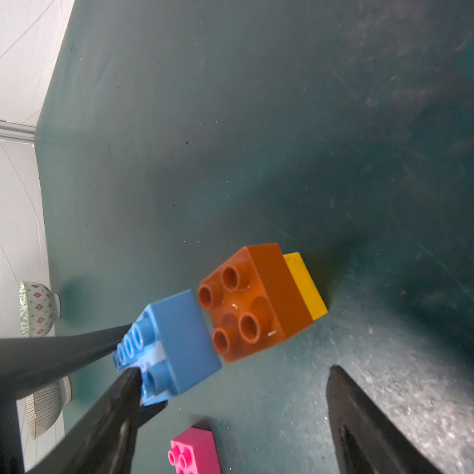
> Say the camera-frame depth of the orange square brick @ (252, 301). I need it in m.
0.091 meters
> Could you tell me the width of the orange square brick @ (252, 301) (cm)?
3.4 centimeters
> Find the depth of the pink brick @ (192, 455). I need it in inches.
7.4 inches
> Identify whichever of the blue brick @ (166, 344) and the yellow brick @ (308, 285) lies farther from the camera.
The yellow brick
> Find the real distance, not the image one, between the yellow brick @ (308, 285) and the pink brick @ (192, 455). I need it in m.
0.147 meters
